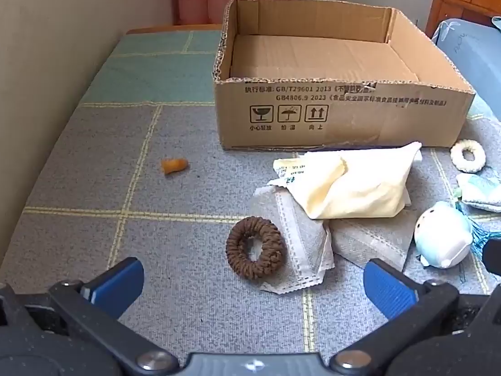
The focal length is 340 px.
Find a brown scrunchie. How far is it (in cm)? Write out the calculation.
Pixel: (256, 227)
Endpoints: (226, 254), (283, 240)
Size in pixels = sqrt((283 - 226)**2 + (254 - 240)**2) = 59 px
Actual size ~ 4.2 cm
Distance from the camera = focal length * actual size / size in pixels = 340 * 4.2 / 59 = 24.2 cm
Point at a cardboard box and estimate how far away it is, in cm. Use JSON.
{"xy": [360, 94], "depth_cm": 27.2}
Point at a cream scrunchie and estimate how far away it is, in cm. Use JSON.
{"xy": [473, 147], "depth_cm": 31.6}
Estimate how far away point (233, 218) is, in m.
0.269
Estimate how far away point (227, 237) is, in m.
0.257
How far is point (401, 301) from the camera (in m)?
0.101
